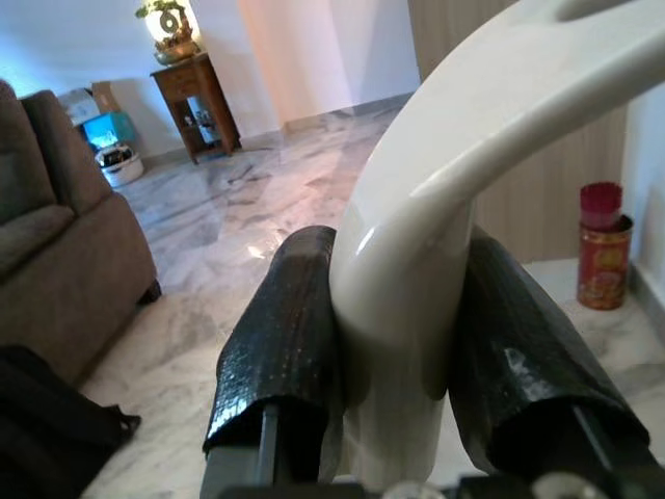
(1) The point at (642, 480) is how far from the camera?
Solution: Estimated at 3 inches.
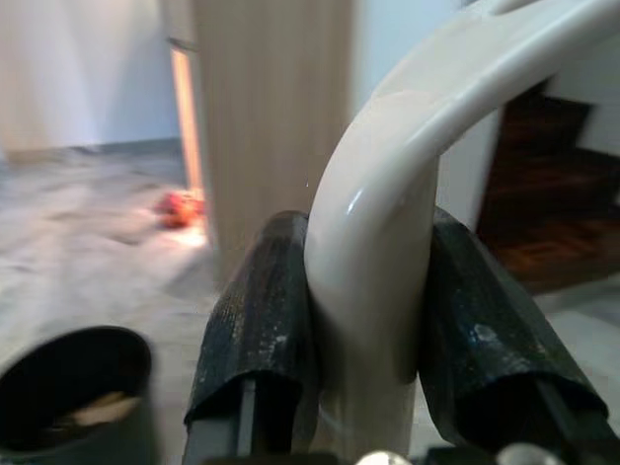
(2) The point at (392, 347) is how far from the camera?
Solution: Estimated at 3 inches.
